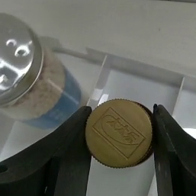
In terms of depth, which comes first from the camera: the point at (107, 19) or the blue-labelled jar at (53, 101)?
The blue-labelled jar at (53, 101) is nearer.
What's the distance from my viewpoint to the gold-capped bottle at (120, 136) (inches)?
Its depth is about 4.8 in.
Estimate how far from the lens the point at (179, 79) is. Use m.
I'd estimate 0.297 m.
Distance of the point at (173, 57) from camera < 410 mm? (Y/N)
Y.
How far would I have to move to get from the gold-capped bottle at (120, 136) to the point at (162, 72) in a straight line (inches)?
7.4 in
